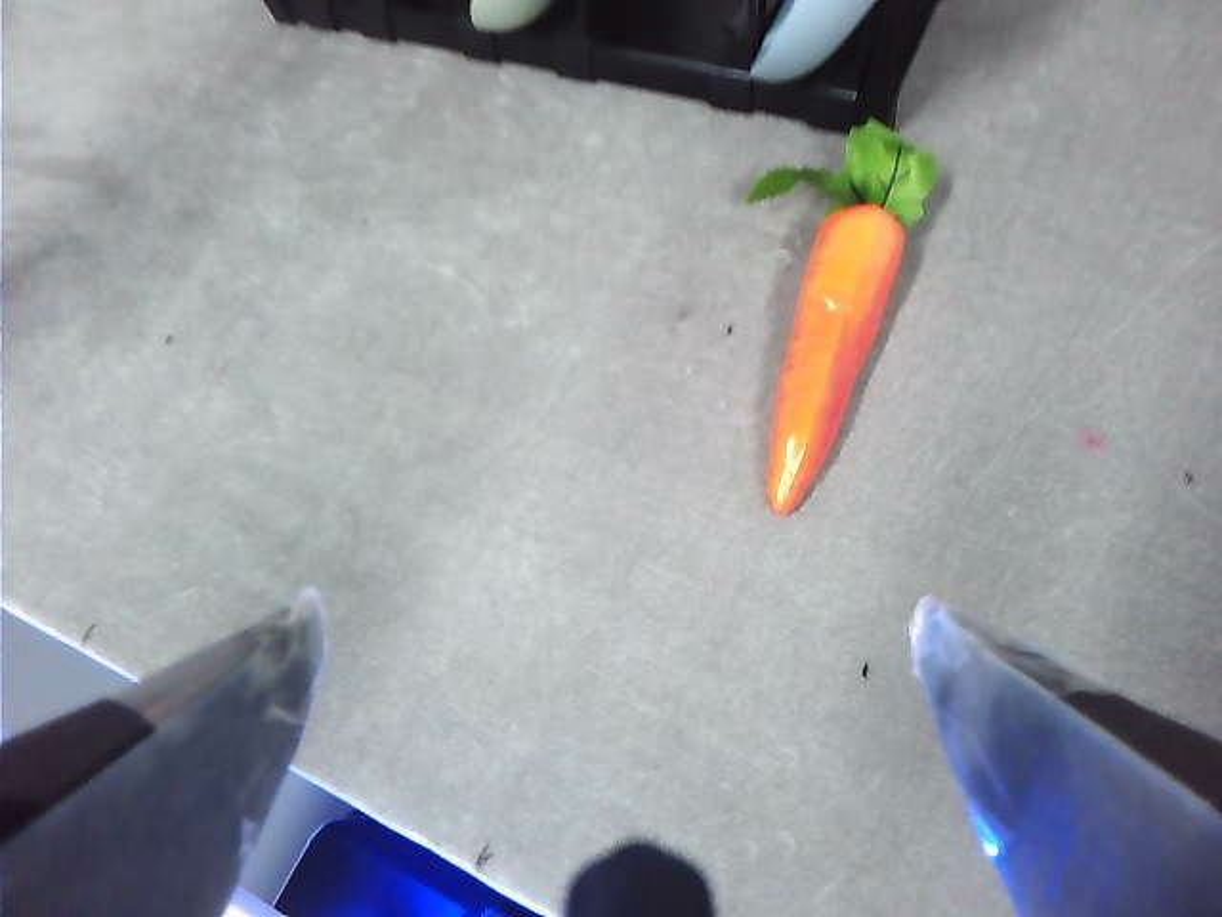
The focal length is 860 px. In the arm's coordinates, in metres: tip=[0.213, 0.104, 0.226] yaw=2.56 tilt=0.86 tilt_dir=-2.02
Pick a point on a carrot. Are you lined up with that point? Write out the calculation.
Carrot: pixel (888, 176)
Where the gripper would land, going straight down: (706, 787)
Gap right in the picture ≈ 0.093 m
Gap up in the picture ≈ 0.254 m
Picture right, in the arm's axes = (cos(yaw), sin(yaw)) = (cos(2.56), sin(2.56)) = (-0.836, 0.549)
Picture up, in the arm's axes = (-sin(yaw), cos(yaw)) = (-0.549, -0.836)
Move = gap right × picture right + gap up × picture up = 0.093 × (-0.836, 0.549) + 0.254 × (-0.549, -0.836) = (-0.217, -0.161) m
Target = tip + move = (0.213, 0.104) + (-0.217, -0.161) = (-0.004, -0.057) m
Length of the move = √((-0.217)² + (-0.161)²) = 0.270 m
Lined up (within 0.02 m)? 0.270 ≥ 0.02, so no
